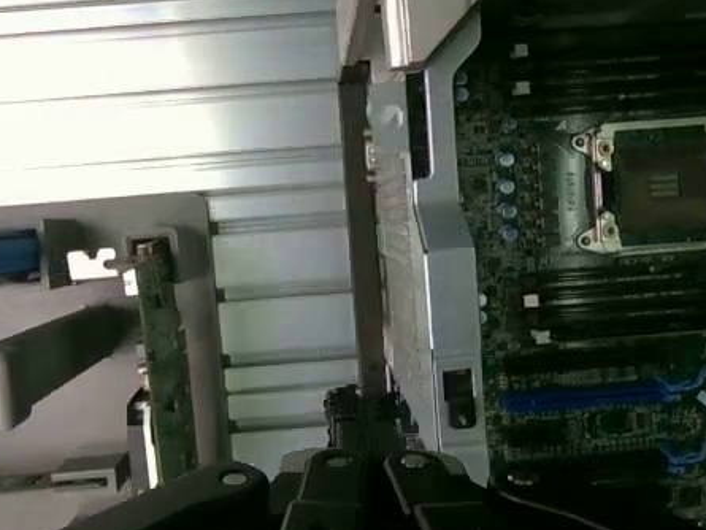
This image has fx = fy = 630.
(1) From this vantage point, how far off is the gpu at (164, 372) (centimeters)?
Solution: about 30.7 centimeters
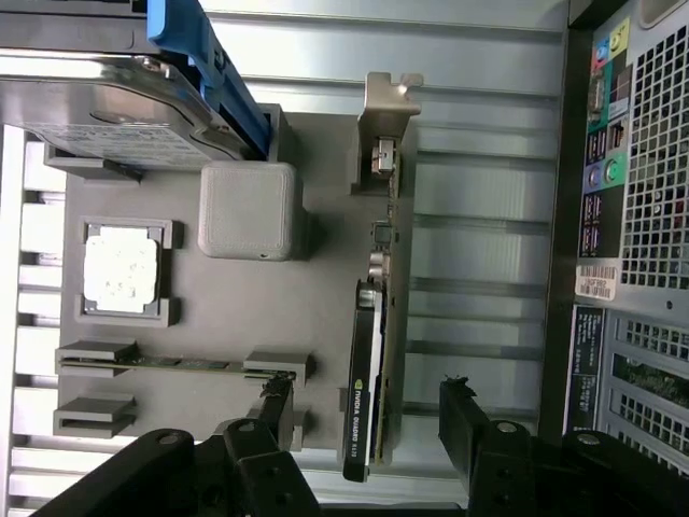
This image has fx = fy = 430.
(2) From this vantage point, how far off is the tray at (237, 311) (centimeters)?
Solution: about 26.5 centimeters
